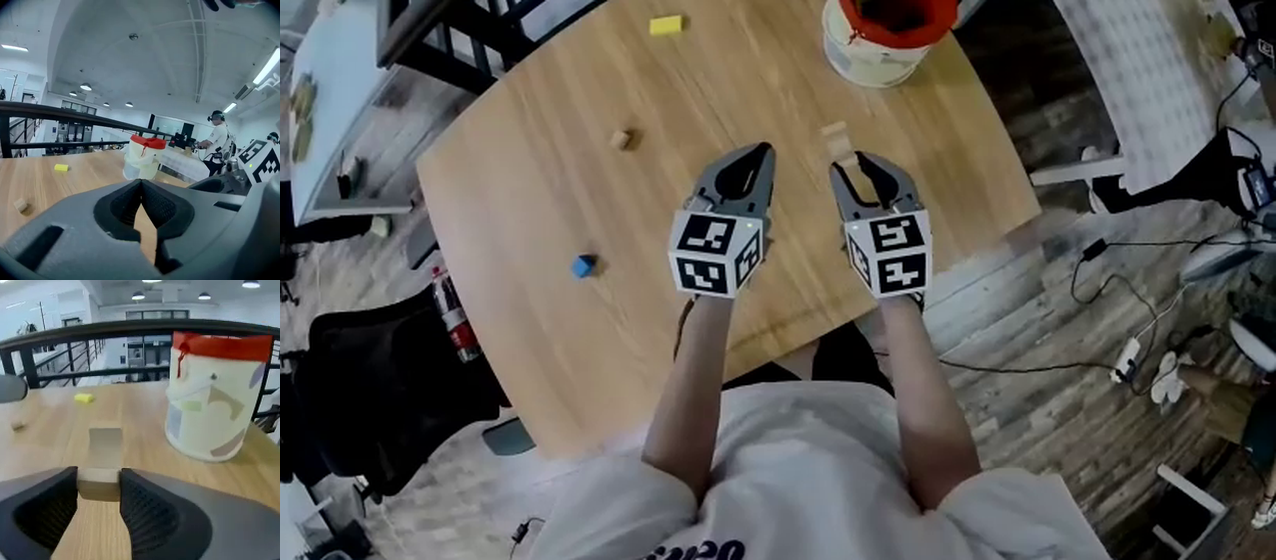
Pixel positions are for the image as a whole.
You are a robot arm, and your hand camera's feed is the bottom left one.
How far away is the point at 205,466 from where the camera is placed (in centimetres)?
30.3

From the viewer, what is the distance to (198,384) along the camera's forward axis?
0.246 metres

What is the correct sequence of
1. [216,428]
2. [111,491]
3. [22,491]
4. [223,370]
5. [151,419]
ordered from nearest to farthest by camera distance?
[22,491]
[111,491]
[223,370]
[216,428]
[151,419]

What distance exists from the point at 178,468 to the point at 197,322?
2.247 feet

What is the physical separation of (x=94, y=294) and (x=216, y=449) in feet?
18.407

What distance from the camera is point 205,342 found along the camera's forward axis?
210 mm

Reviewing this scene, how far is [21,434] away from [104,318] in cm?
715.2

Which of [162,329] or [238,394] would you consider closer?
[238,394]

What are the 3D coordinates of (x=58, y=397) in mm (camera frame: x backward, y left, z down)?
(-536, 310, -80)

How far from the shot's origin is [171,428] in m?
0.344

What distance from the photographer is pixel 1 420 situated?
382 millimetres

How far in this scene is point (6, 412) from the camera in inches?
16.86

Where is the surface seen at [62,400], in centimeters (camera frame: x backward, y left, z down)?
(-52.2, 28.9, -7.0)

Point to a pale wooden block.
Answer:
(102, 444)

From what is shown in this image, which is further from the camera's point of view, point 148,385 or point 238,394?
point 148,385

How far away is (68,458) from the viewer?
300 mm

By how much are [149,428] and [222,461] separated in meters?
0.178

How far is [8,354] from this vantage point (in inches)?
23.60
